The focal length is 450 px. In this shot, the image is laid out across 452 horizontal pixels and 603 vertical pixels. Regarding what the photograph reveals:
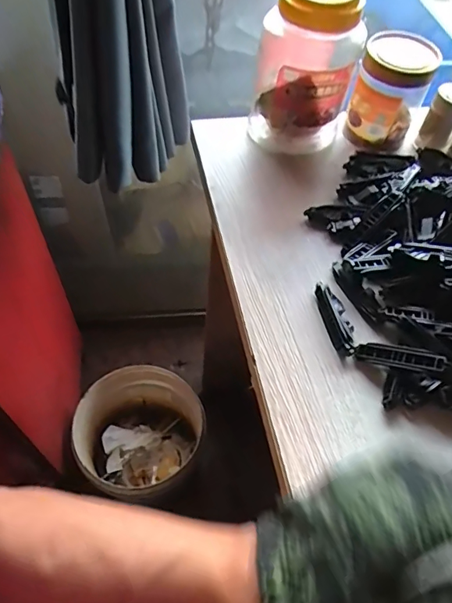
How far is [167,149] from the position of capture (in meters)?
0.734

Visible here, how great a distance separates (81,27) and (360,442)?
54.2cm

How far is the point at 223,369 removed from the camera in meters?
1.126

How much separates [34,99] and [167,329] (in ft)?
2.010

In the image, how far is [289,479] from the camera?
0.349m

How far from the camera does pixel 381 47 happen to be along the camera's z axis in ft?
1.824

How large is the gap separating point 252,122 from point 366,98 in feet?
0.472

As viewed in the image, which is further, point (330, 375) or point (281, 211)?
point (281, 211)

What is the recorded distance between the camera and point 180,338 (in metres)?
1.243

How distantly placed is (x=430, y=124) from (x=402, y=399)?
1.263 ft

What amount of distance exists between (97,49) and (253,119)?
20.6 centimetres

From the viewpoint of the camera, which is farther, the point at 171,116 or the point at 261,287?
the point at 171,116

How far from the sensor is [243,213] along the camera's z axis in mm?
533

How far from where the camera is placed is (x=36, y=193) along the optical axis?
112.1cm

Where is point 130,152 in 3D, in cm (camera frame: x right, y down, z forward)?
(-13.7, -21.1, 66.7)

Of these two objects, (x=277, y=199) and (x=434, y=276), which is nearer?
(x=434, y=276)

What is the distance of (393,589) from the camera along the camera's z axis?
0.236m

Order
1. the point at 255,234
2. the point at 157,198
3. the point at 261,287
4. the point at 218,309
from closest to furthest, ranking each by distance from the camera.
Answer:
the point at 261,287 → the point at 255,234 → the point at 218,309 → the point at 157,198

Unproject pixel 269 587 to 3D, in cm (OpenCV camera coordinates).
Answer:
(2.4, 16.2, 24.5)

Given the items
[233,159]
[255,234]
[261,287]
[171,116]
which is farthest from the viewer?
[171,116]

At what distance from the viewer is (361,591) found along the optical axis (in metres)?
0.234

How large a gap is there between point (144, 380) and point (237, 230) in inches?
23.17

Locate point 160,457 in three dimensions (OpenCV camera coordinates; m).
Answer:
(-0.147, 0.353, 1.000)
